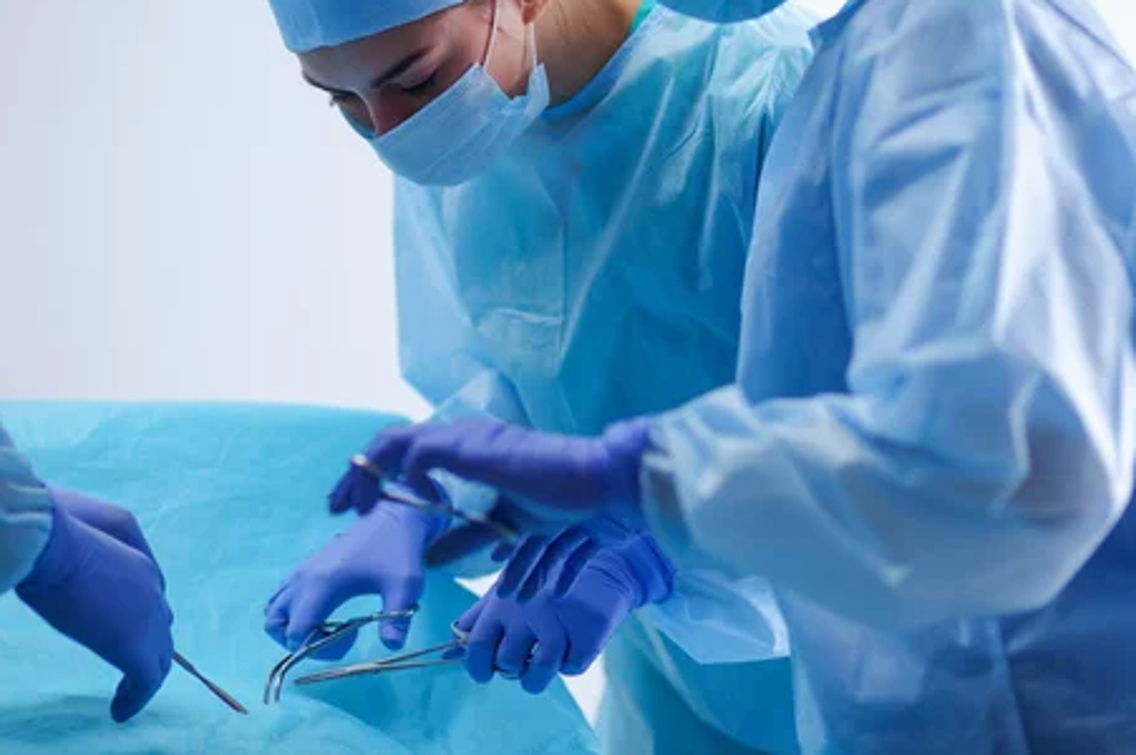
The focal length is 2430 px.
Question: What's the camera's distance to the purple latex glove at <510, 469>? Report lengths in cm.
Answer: Roughly 142.3 centimetres.

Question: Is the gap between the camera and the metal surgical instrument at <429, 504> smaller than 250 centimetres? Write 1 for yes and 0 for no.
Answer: 1

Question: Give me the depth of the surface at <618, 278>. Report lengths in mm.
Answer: It's roughly 1783 millimetres from the lens.

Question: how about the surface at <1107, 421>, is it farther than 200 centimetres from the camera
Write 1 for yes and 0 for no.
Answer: 0

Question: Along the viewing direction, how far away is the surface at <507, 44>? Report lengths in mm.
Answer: Approximately 1767 millimetres.

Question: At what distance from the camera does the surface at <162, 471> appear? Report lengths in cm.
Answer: The surface at <162, 471> sits about 194.5 centimetres away.

